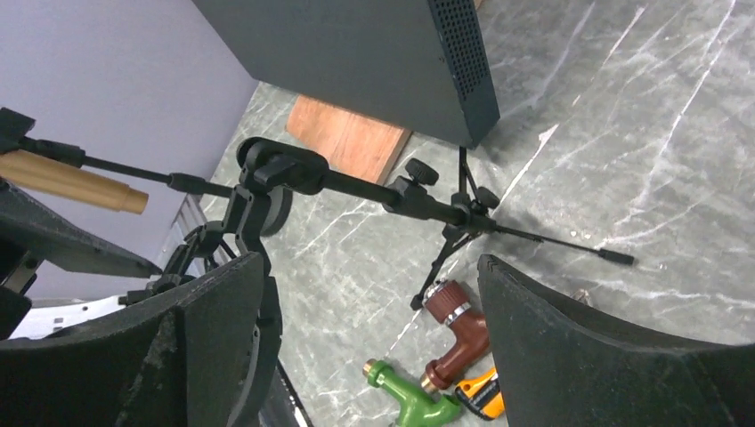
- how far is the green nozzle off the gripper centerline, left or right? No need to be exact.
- right by 30 millimeters
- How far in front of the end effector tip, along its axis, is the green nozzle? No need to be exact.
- 22 millimeters
